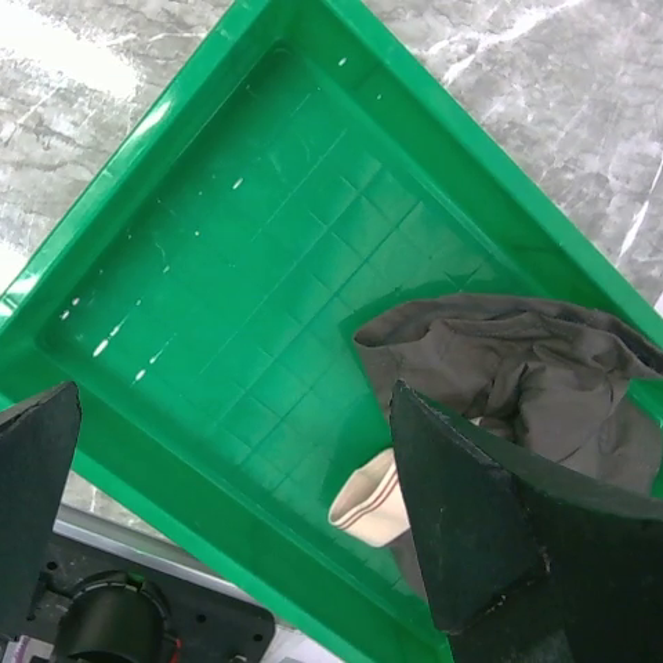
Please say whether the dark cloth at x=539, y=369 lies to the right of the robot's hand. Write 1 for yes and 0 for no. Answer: 1
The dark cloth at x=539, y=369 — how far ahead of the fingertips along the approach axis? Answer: 3.5 in more.
